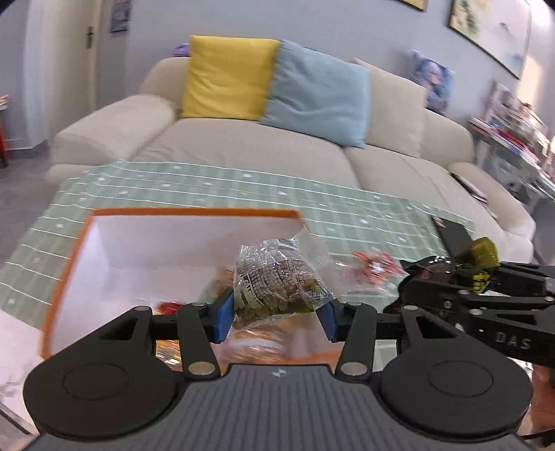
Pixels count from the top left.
What's the depth to pixel <492, 162>?
a) 123.0 cm
b) 261.8 cm
Answer:
a
For this image, determine the depth of pixel <75, 109>.
a) 172.2 cm
b) 295.9 cm
Answer:
a
Pixel <442, 217> and pixel <224, 151>: distance?
a) 71.0 cm
b) 38.7 cm
c) 21.1 cm
d) 11.5 cm
Answer:
a
Depth-wise, which is further back, pixel <178, 279> or pixel <139, 423>?
a) pixel <139, 423>
b) pixel <178, 279>
Answer:
b
